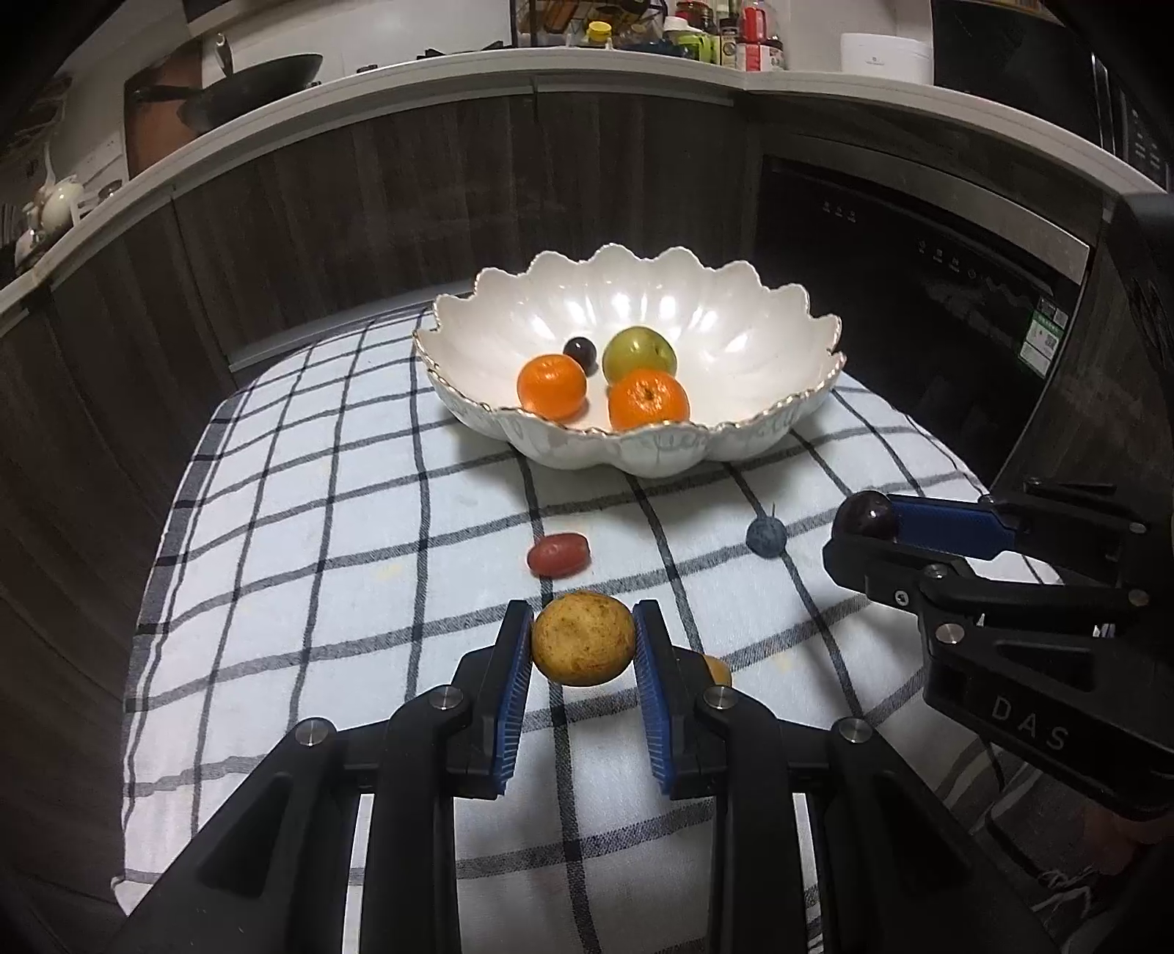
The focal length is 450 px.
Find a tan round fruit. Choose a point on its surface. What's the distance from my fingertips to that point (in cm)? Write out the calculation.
Where the fingertips would meet: pixel (580, 616), depth ~ 13.1 cm
Tan round fruit: pixel (585, 637), depth ~ 10.5 cm
Forward = object depth - fingertip depth = 10.5 - 13.1 = -2.6 cm
Right of the fingertips ~ 0.1 cm
Down from the fingertips ~ -0.2 cm
Straight-line distance = sqrt(forward**2 + right**2 + down**2) = sqrt((-2.6)**2 + 0.1**2 + (-0.2)**2) = 2.6 cm
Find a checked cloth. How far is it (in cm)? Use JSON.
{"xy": [348, 538], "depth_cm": 22.9}
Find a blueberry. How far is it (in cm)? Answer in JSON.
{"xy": [764, 534], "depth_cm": 20.7}
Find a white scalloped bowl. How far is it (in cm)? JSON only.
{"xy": [756, 362], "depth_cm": 31.6}
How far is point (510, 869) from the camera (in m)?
0.116
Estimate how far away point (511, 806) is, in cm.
13.4
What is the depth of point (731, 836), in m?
0.044
